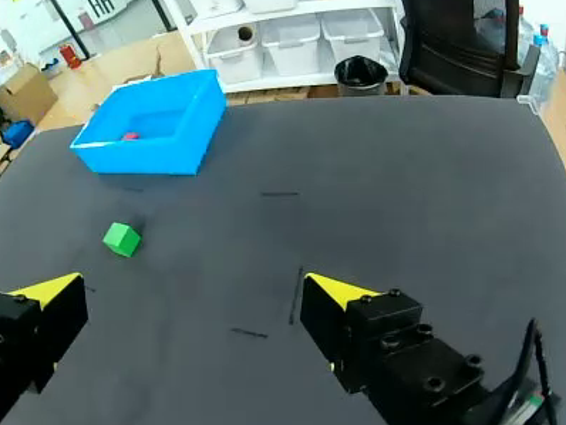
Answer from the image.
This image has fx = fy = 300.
is the spot at pixel column 61, row 49 further away than 5.7 meters from cam
Return a boolean.

False

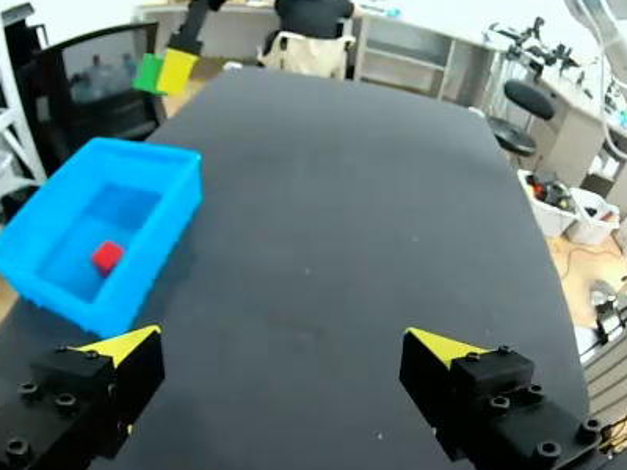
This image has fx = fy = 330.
is the spot at pixel column 112, row 417 further away than 0.02 meters from cam
Return a boolean.

True

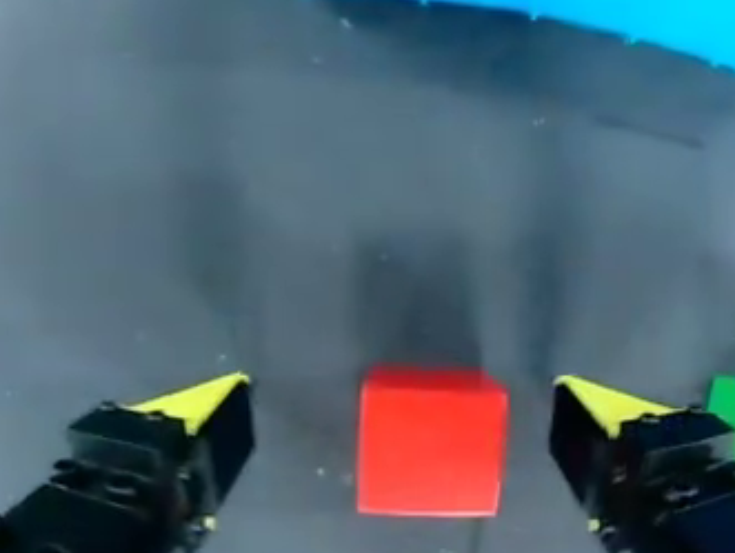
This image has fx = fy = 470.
is the spot at pixel column 320, row 549 further away than 0.09 meters from cam
Return a boolean.

True

